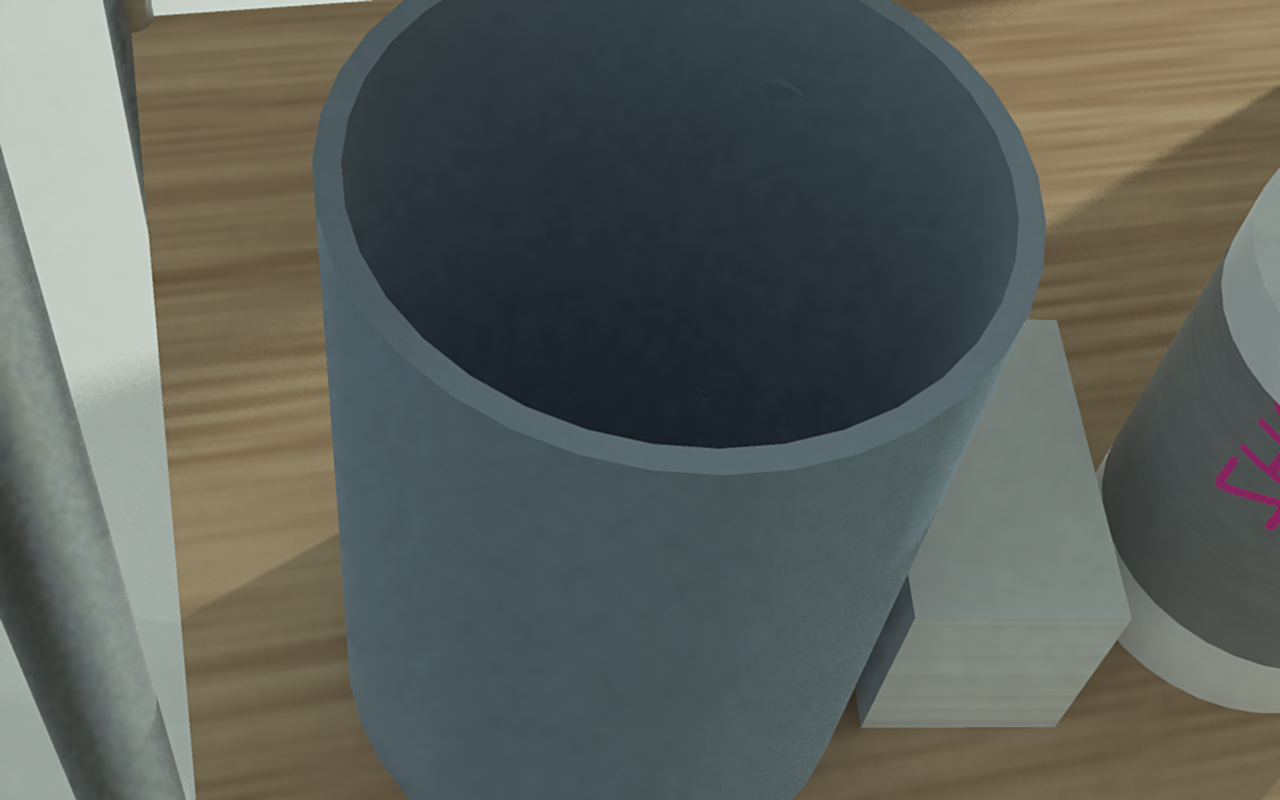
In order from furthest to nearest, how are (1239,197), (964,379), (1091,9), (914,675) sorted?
(1091,9) > (1239,197) > (914,675) > (964,379)

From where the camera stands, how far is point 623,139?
0.750ft

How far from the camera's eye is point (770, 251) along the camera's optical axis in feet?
0.786

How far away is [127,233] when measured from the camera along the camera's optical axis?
656 millimetres

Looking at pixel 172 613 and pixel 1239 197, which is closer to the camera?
pixel 1239 197

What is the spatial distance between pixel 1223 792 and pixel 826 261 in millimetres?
109

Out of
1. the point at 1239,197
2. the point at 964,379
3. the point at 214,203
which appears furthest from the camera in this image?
the point at 1239,197

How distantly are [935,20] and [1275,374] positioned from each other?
16.4 centimetres

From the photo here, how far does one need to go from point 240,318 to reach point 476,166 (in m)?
0.093

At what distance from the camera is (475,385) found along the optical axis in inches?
6.34

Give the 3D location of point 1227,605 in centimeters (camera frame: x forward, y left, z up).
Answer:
(25.4, -8.9, -3.1)

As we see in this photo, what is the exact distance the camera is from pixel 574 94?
0.220 metres

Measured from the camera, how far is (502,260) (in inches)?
9.49

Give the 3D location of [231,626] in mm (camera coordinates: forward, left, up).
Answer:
(263, 64, -36)

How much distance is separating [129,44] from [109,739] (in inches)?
9.10

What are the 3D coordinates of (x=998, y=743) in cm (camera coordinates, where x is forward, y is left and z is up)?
(26.5, -5.7, -5.4)

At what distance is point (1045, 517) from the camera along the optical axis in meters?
0.247

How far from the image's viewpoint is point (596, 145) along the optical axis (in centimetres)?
22.9

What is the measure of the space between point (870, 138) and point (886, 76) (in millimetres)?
10

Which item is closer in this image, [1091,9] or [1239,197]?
[1239,197]

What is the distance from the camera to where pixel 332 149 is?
0.177 metres

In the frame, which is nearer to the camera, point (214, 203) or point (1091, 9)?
point (214, 203)

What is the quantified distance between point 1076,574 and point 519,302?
9.1cm
